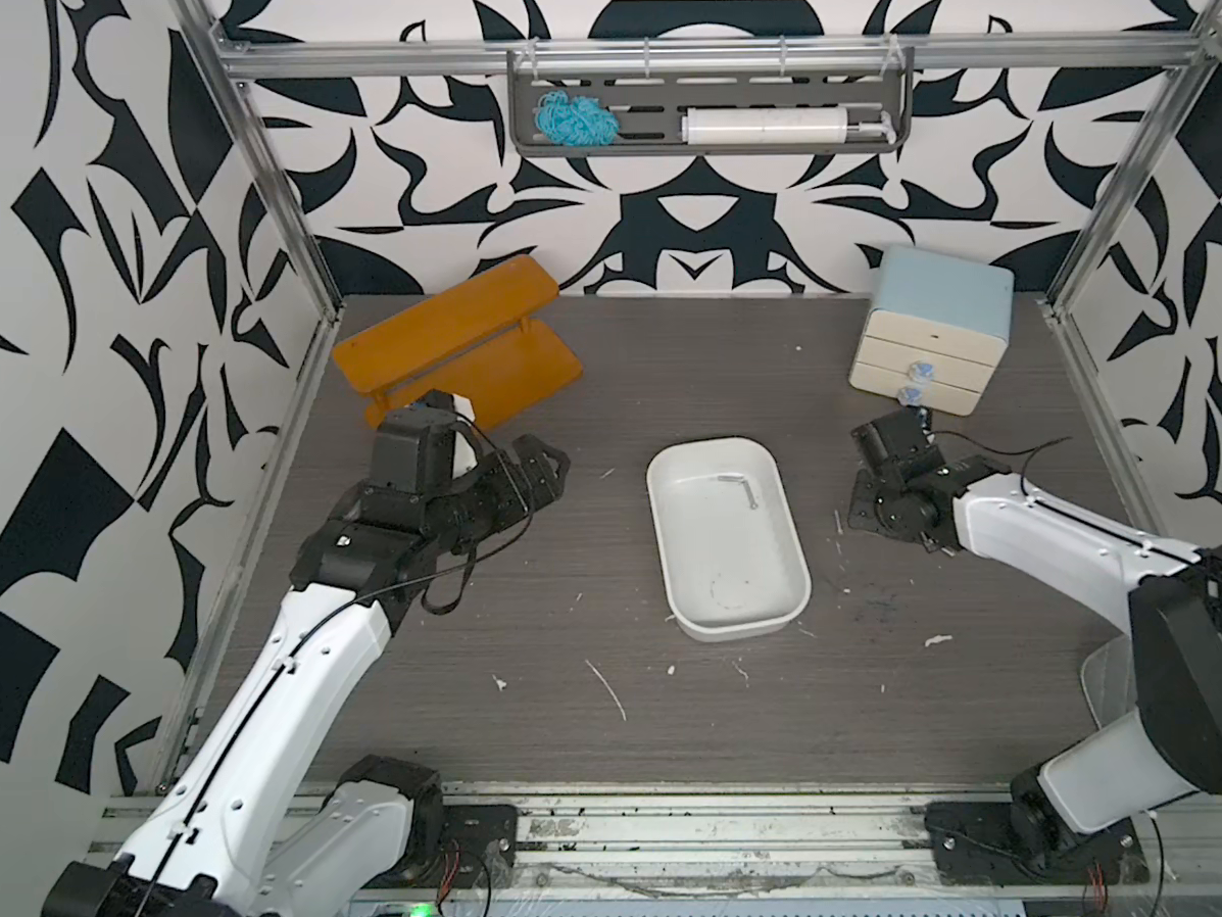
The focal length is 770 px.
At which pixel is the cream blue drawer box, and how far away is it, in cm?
(937, 320), 98.9 cm
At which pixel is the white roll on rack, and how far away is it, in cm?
(700, 126), 92.3 cm
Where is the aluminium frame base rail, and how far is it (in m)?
(672, 851), 0.758 m
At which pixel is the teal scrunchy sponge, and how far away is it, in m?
(568, 119), 0.923 m
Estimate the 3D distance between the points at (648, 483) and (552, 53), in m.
0.535
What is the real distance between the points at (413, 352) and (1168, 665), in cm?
84.8
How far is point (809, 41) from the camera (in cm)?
94.4
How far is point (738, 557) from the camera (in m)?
0.945
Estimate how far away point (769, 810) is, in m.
0.778
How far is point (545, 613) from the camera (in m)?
0.905
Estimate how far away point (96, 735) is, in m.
0.762
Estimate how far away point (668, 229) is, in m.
1.163
